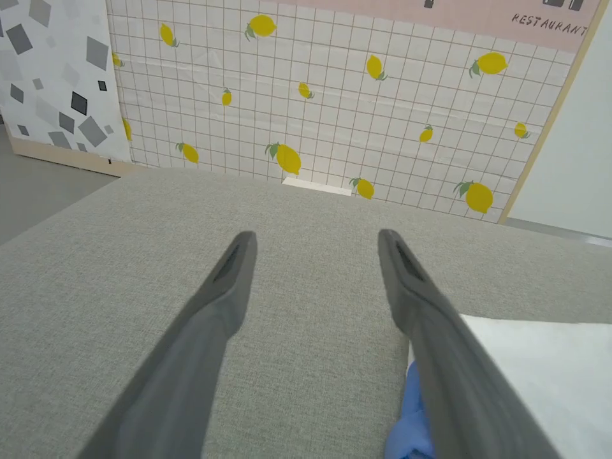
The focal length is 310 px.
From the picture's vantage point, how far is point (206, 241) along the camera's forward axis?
1.131 ft

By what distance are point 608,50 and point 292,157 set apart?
961mm

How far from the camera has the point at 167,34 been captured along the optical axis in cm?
87.5

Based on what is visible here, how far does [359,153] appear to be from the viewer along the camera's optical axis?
0.955 m

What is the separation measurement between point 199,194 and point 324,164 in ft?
2.016

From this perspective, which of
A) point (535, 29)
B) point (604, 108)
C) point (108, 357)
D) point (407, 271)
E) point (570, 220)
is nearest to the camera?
point (407, 271)

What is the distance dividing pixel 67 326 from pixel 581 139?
4.378 feet

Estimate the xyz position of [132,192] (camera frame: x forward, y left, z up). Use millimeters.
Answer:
(429, 240, 52)

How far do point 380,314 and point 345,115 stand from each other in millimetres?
746

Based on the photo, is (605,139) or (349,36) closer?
(349,36)

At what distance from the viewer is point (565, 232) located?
3.675 feet

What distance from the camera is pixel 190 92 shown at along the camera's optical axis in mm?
959

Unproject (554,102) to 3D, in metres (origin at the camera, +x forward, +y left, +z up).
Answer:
(0.781, -0.642, 0.327)

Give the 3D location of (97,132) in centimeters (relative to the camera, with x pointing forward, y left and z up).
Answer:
(110.7, 75.4, 35.0)

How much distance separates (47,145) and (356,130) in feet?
3.897

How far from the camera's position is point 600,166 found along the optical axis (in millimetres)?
991

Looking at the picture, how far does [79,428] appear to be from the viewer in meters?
0.186

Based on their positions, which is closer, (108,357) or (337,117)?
(108,357)

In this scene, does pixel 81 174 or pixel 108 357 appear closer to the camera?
pixel 108 357

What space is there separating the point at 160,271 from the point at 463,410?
0.939 feet

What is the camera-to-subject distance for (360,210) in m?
0.444

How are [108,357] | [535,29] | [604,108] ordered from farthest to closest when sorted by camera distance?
1. [604,108]
2. [535,29]
3. [108,357]

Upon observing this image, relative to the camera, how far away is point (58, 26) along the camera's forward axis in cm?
90.9
